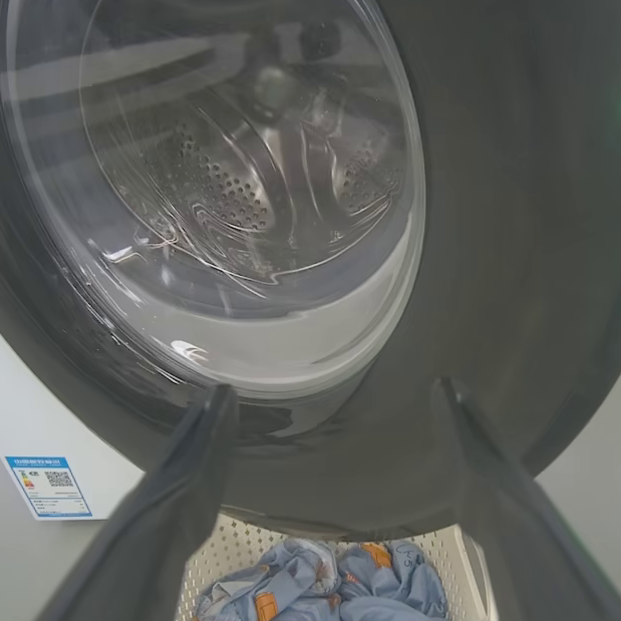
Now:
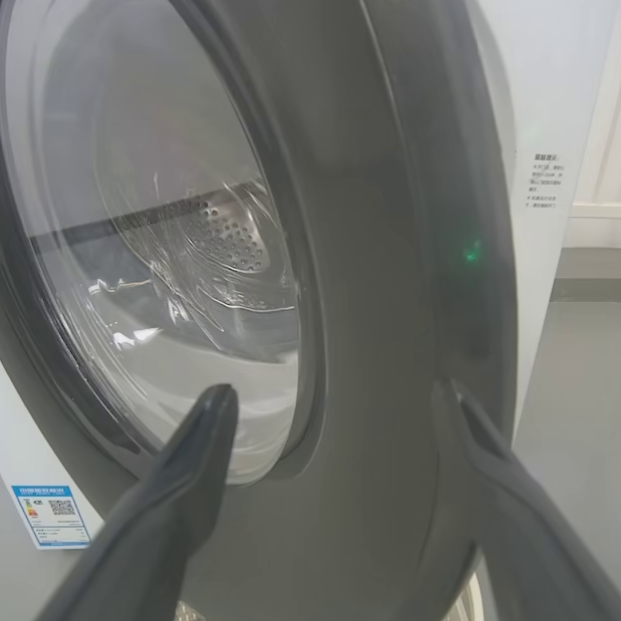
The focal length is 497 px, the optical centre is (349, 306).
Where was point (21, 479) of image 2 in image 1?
[15, 448]
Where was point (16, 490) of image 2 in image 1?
[10, 460]
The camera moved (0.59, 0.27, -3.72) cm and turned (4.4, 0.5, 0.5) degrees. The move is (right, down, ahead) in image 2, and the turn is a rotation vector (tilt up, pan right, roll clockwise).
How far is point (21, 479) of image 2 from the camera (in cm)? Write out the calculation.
Same point in image 1: (15, 448)
Lens distortion: too large to triangulate
Estimated depth ~ 52.1 cm
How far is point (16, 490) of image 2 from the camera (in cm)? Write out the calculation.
Same point in image 1: (10, 460)
Lens distortion: too large to triangulate
Estimated depth ~ 52.8 cm
